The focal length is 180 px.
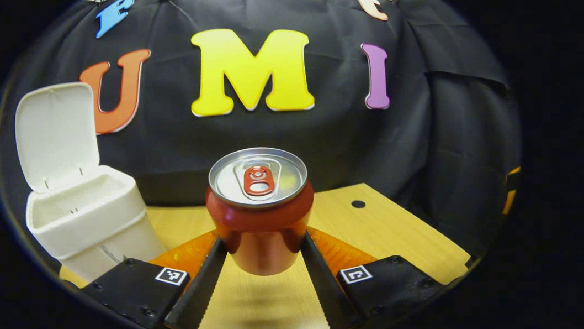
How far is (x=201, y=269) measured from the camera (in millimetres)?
74

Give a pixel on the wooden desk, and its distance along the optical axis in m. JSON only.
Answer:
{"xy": [390, 235], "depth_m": 0.399}

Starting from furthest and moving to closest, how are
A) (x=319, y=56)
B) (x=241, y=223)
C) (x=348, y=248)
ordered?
(x=319, y=56)
(x=348, y=248)
(x=241, y=223)

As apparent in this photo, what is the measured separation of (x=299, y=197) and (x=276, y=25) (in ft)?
1.882

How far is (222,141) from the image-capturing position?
0.437 metres

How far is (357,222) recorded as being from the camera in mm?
468

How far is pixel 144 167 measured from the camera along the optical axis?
0.378m

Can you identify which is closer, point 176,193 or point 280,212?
point 280,212

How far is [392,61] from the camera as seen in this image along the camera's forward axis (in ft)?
1.700

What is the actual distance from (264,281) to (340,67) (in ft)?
2.192

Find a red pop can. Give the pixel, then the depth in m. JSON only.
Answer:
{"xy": [260, 213], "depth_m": 0.076}

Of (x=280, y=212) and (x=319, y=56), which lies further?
(x=319, y=56)

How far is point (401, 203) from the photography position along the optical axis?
777 millimetres

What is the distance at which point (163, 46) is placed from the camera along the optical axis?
0.943 ft

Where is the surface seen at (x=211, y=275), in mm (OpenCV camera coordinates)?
(-46, 79, 80)

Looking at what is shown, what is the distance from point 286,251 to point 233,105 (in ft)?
1.373

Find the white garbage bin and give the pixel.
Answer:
[85,218]

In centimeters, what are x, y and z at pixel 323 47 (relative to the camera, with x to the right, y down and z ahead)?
(11.7, -41.2, 44.0)

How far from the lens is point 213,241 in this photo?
0.367ft

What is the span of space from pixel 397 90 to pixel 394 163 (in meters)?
0.345
